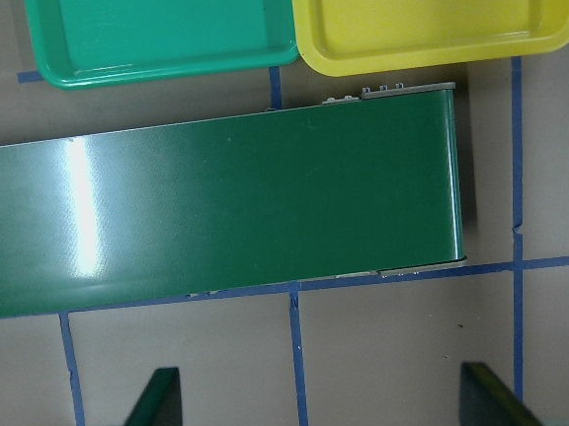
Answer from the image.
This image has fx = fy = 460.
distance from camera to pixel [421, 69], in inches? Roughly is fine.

18

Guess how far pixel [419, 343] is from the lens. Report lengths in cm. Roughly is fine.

50

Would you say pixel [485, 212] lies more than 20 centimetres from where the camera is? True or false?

True.

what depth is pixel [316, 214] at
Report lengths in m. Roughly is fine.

0.40

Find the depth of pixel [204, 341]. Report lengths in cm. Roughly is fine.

49

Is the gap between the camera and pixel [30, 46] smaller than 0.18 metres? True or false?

False.

